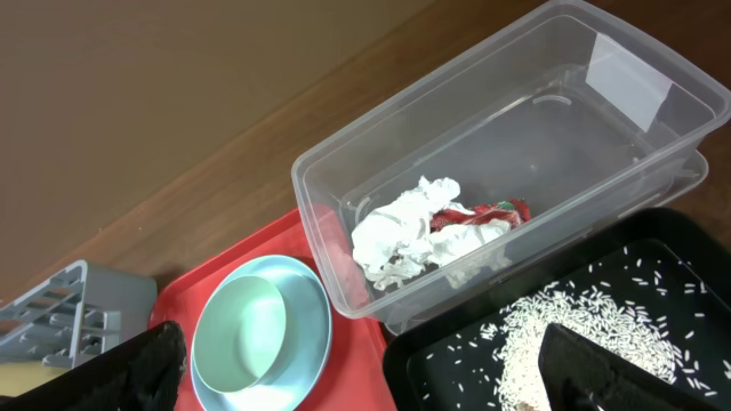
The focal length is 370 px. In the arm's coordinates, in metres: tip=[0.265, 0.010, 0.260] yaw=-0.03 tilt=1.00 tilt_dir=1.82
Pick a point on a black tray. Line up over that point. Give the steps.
Black tray: at (660, 238)
Going straight down, the gripper lands at: (487, 393)
Offset right in the image ≈ 0.158 m
Offset up in the image ≈ 0.115 m
Image right, in the arm's axes = (cos(yaw), sin(yaw)) = (cos(-0.03), sin(-0.03)) = (1.000, -0.030)
Image up, in the arm's axes = (-sin(yaw), cos(yaw)) = (0.030, 1.000)
Move = offset right × image right + offset up × image up = 0.158 × (1.000, -0.030) + 0.115 × (0.030, 1.000) = (0.161, 0.110) m
New position = tip + move = (0.265, 0.010) + (0.161, 0.110) = (0.426, 0.120) m
Length of the move = √(0.161² + 0.110²) = 0.195 m
Lined up before the move (within 0.02 m)? 0.195 ≥ 0.02, so no
